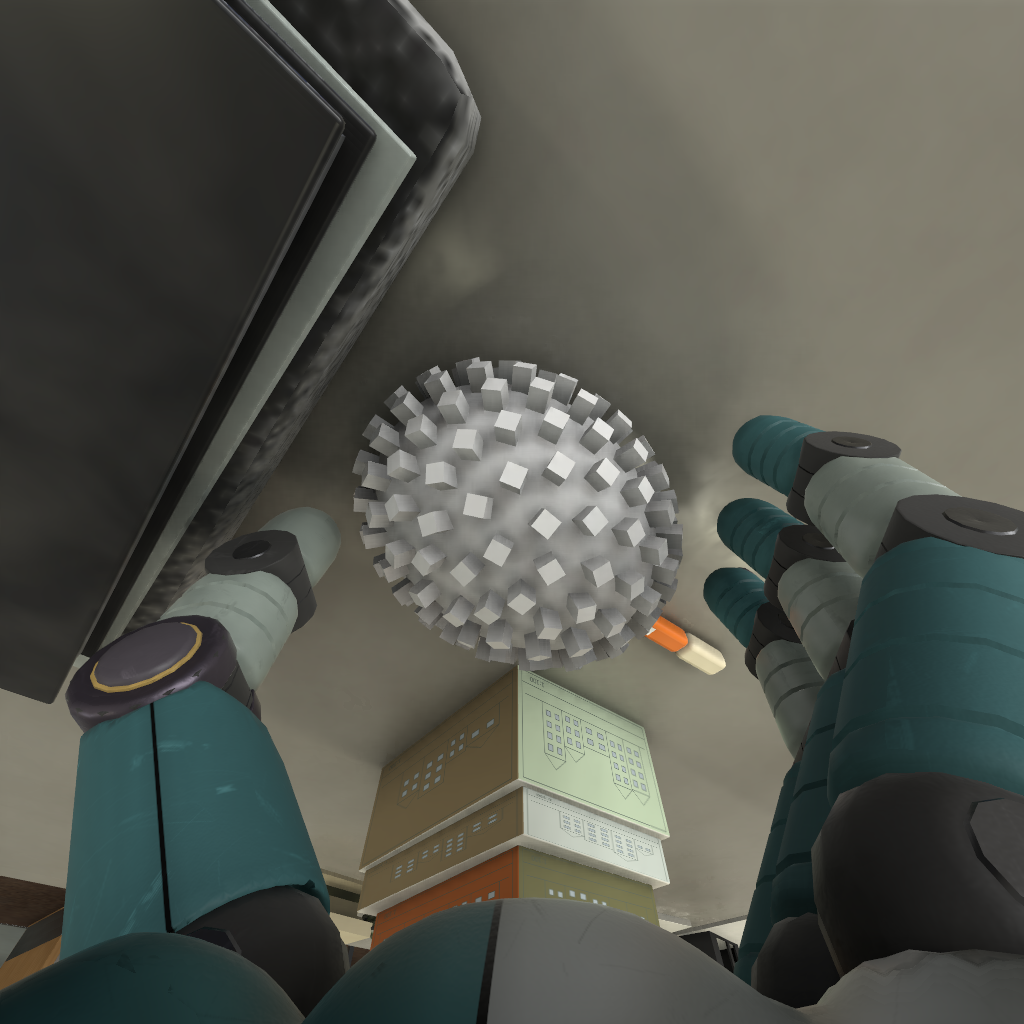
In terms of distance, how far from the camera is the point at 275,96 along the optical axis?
0.078 m

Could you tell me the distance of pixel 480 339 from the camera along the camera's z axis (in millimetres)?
192

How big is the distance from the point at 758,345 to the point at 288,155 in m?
0.184

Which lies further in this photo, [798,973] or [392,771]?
[392,771]

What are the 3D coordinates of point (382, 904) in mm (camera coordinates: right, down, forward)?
(-92, 278, 318)

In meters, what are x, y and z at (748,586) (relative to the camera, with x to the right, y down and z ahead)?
(0.105, 0.033, 0.198)

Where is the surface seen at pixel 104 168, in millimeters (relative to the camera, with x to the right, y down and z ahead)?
(-76, -64, 84)

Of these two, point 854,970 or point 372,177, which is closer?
point 854,970

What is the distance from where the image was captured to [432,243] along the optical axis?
0.563 feet

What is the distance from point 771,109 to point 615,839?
0.367 metres

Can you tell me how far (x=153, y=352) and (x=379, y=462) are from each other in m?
0.084

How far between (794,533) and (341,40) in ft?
0.632

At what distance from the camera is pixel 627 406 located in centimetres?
20.9

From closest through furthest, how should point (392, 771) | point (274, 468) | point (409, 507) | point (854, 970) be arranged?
point (854, 970) → point (409, 507) → point (274, 468) → point (392, 771)

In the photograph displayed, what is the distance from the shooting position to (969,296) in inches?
7.14

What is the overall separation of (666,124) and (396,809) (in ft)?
1.449

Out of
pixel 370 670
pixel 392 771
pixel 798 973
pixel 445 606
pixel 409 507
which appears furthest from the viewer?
pixel 392 771

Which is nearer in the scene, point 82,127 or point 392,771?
point 82,127

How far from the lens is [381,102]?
0.340 ft

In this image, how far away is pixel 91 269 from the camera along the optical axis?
94mm

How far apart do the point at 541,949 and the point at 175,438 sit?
13.2cm

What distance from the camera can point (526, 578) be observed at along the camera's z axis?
0.519 ft

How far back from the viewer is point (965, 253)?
17.3cm
